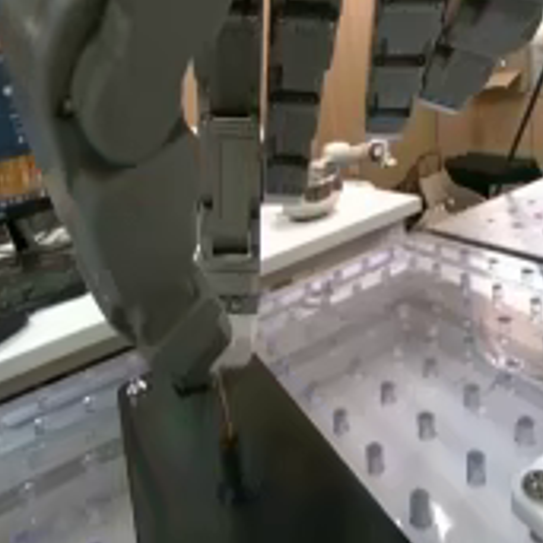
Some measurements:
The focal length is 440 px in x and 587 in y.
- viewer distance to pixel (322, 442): 0.158 metres.
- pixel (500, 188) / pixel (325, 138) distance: 1.177 metres.
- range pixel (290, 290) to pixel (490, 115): 2.907 metres.
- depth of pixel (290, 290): 0.311 metres.
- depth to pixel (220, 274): 0.169 metres.
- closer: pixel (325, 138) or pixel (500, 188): Pixel (500, 188).
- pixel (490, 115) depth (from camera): 2.735 metres.
